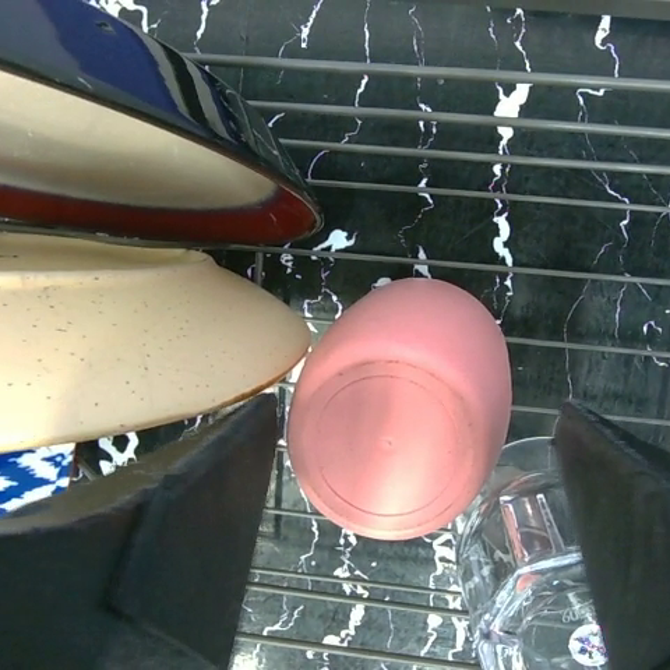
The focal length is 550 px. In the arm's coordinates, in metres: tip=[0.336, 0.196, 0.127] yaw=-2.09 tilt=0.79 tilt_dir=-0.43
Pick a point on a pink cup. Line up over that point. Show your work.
Pink cup: pixel (399, 405)
Going straight down, the gripper lands at: (412, 412)
Gap right in the picture ≈ -0.002 m
Gap up in the picture ≈ 0.005 m
Picture right, in the arm's axes = (cos(yaw), sin(yaw)) = (cos(-2.09), sin(-2.09)) = (-0.496, -0.868)
Picture up, in the arm's axes = (-sin(yaw), cos(yaw)) = (0.868, -0.496)
Move = gap right × picture right + gap up × picture up = -0.002 × (-0.496, -0.868) + 0.005 × (0.868, -0.496) = (0.005, -0.001) m
New position = tip + move = (0.336, 0.196) + (0.005, -0.001) = (0.341, 0.195) m
Length of the move = √(0.005² + (-0.001)²) = 0.005 m
Lined up before moving (within 0.02 m)? 0.005 < 0.02, so yes
